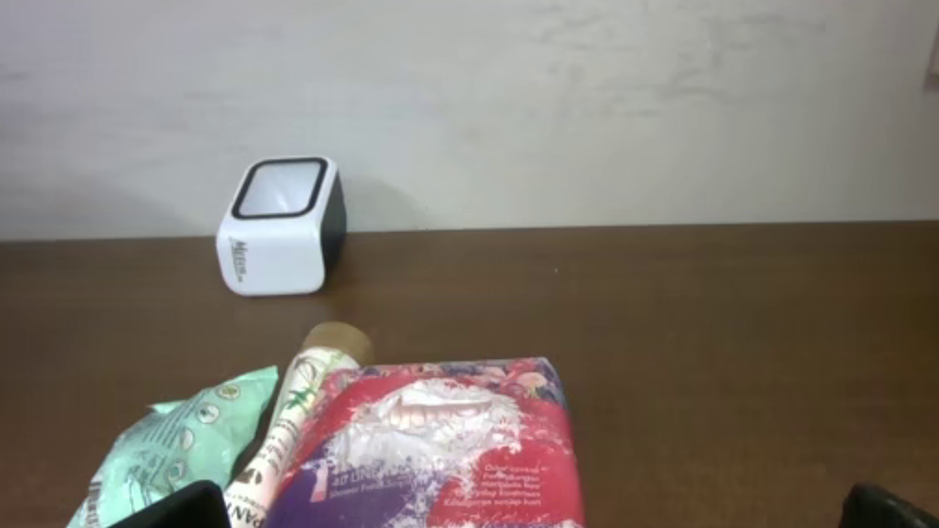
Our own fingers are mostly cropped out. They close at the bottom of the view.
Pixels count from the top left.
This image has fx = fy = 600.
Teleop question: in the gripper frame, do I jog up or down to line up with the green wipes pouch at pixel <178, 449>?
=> Down.
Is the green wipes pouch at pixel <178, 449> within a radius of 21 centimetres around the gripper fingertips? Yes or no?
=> No.
